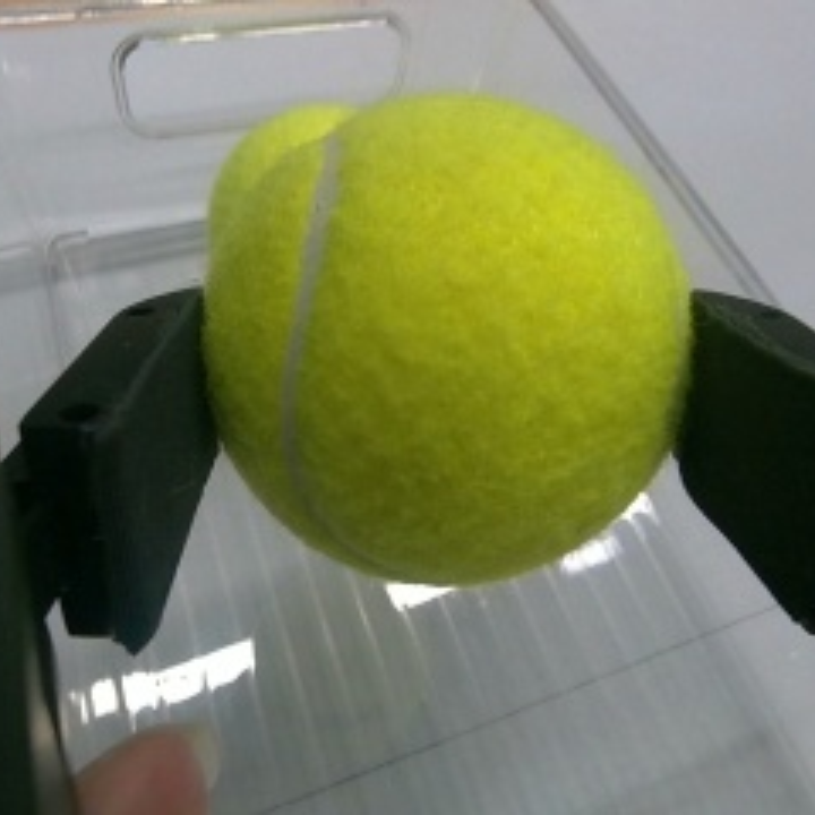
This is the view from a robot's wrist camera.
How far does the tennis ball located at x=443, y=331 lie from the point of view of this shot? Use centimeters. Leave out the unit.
8.2
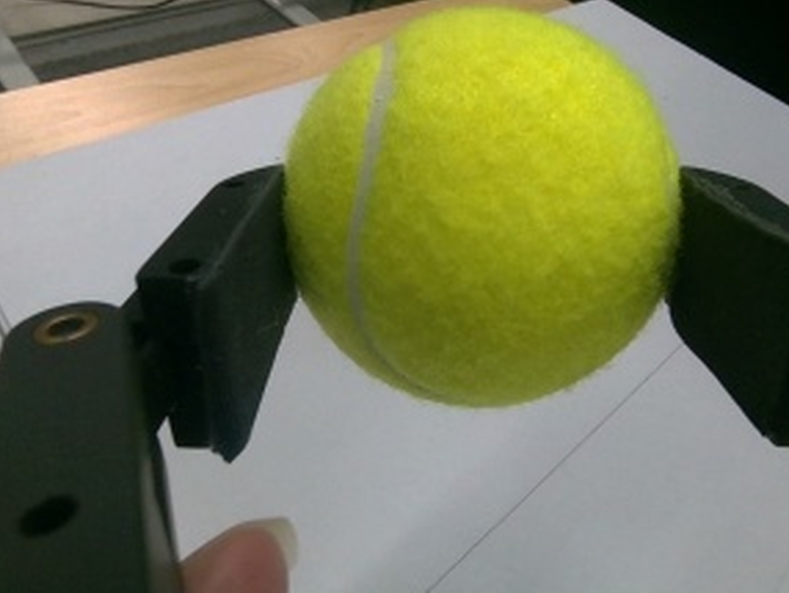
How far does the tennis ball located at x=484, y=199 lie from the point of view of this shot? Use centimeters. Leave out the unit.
8.4
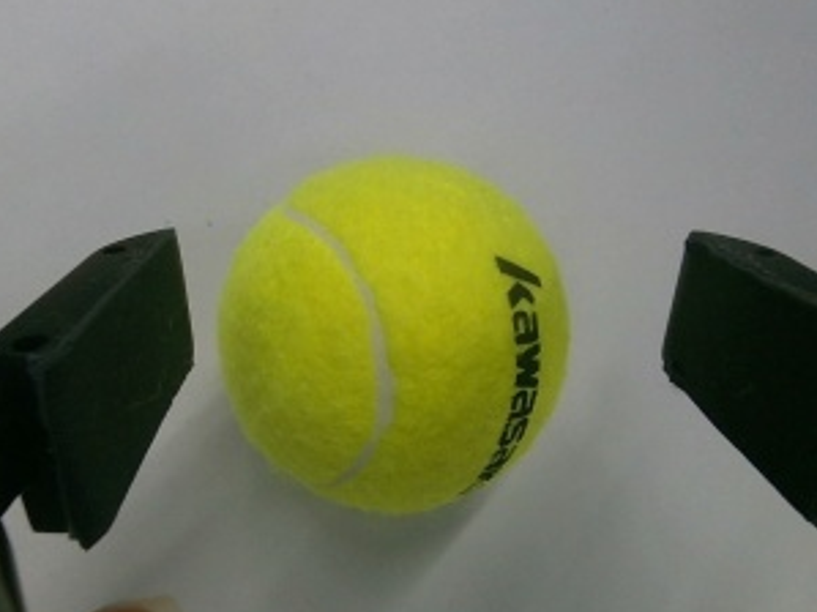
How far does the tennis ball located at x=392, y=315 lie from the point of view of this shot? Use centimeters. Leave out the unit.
8.6
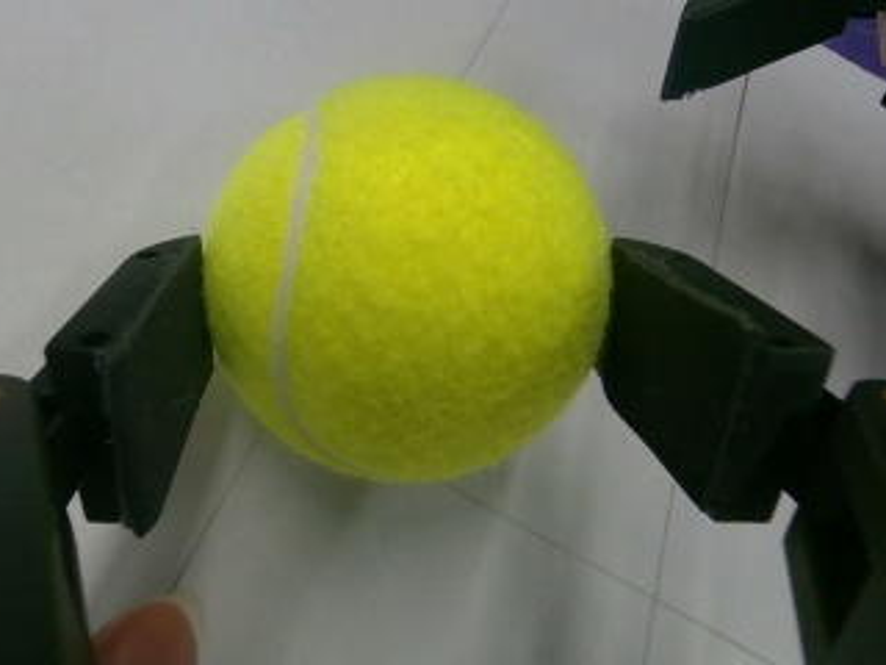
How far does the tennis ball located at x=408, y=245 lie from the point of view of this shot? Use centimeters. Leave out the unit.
8.0
